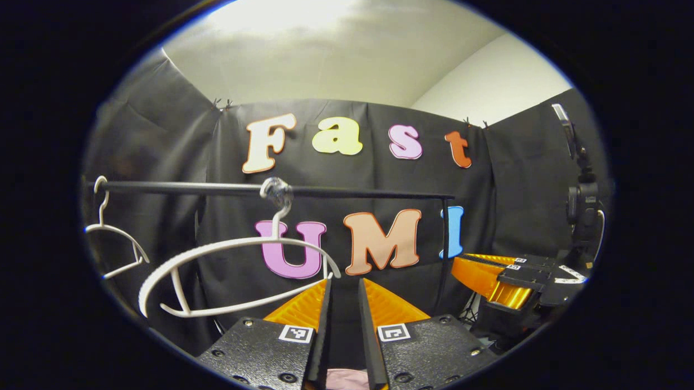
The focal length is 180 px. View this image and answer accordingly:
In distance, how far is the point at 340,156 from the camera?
0.759 metres

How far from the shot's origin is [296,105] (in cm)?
82.8

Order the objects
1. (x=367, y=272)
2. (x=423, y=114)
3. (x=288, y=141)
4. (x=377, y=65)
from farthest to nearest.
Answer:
(x=377, y=65) > (x=423, y=114) > (x=288, y=141) > (x=367, y=272)

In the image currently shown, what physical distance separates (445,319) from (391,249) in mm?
611

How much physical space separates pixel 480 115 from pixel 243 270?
2.080 meters

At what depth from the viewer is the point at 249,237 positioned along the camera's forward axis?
644 mm

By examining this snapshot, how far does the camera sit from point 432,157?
2.735 feet

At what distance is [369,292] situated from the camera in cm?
12.6

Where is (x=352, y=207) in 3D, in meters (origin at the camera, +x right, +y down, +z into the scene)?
(0.023, 0.055, 0.697)

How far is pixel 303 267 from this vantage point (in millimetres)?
638

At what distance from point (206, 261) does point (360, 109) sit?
1156mm

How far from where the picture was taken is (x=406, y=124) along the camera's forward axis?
2.862ft

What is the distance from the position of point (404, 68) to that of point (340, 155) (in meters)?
1.788

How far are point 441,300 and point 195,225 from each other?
1.223 m

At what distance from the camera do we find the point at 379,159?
777 millimetres

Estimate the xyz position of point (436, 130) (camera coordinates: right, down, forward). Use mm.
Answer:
(529, -437, 898)

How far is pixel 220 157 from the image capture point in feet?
2.335

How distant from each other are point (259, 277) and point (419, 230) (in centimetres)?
71.1

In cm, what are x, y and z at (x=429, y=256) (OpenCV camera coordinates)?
(36.4, 30.3, 67.9)

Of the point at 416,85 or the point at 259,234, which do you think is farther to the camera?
the point at 416,85

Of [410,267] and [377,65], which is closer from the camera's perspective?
[410,267]

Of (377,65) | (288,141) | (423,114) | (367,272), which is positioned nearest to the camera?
(367,272)
